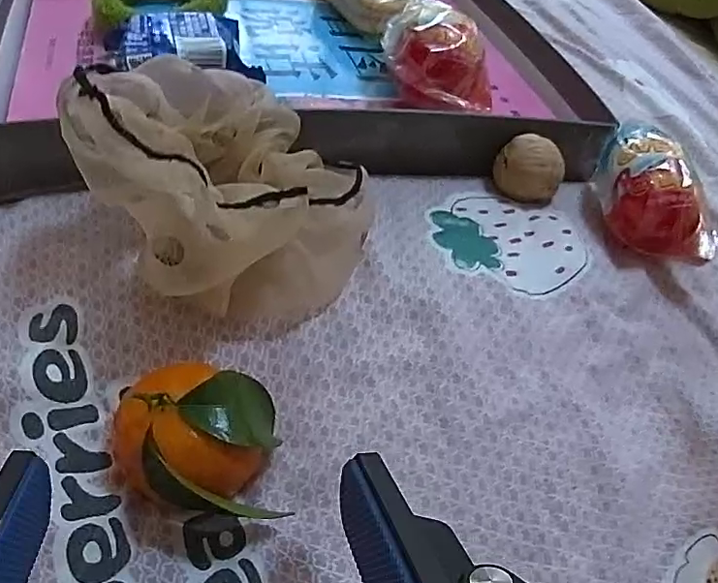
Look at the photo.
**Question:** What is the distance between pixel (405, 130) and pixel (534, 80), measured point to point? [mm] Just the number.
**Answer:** 144

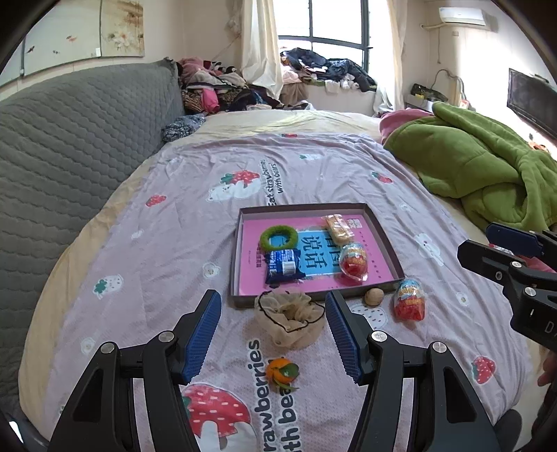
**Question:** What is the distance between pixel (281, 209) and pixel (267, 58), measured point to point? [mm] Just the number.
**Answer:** 2246

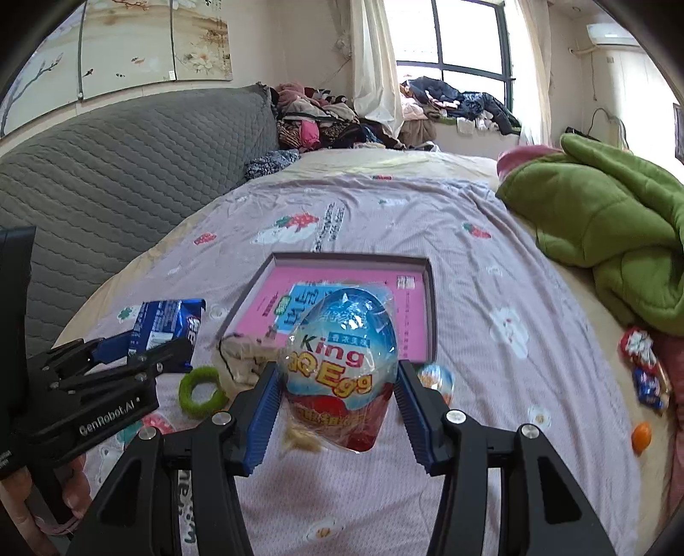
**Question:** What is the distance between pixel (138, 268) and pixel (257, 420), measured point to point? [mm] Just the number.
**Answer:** 750

